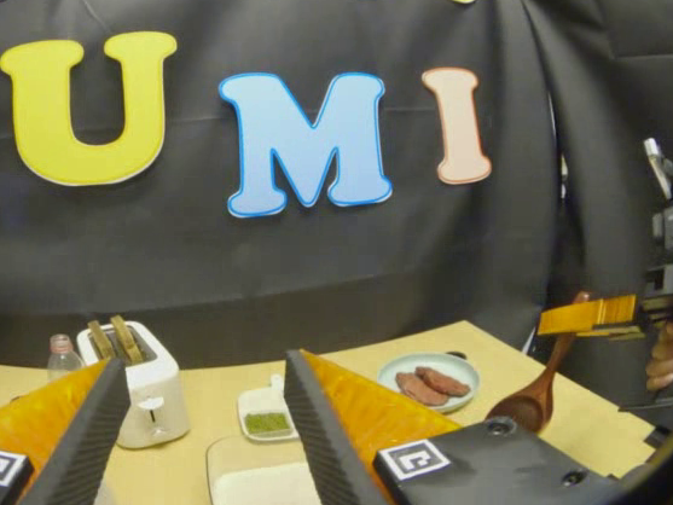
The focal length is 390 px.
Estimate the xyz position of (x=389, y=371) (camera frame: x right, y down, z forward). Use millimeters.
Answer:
(131, 290, 805)

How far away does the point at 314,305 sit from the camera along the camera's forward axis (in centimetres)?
87.2

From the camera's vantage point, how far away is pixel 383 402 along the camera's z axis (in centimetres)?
11.8

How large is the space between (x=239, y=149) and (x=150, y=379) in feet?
1.68

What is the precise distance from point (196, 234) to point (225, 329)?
25.0 cm

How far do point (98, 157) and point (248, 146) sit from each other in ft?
0.98

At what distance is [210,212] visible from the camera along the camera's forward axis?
2.381 ft

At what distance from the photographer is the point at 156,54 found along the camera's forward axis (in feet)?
1.93

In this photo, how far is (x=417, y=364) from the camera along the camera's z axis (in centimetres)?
83.3

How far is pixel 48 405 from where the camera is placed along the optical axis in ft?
0.29

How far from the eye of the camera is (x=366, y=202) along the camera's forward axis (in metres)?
0.86

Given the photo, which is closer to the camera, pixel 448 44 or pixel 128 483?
pixel 128 483

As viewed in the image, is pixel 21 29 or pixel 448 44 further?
pixel 448 44

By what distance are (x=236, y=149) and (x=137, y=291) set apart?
1.276 ft

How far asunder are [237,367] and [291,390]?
2.475 ft

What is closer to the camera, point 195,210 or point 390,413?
point 390,413

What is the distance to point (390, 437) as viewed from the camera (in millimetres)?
97

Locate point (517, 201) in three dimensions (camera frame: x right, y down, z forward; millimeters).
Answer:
(547, -140, 1044)

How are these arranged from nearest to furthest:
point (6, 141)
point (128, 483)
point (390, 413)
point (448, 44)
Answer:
point (390, 413) → point (128, 483) → point (6, 141) → point (448, 44)

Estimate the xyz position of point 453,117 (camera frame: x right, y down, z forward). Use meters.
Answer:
(0.317, -0.357, 0.891)

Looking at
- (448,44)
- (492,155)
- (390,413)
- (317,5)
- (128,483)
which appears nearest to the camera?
(390,413)

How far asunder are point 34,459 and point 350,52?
0.89 metres

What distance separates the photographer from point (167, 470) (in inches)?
19.12
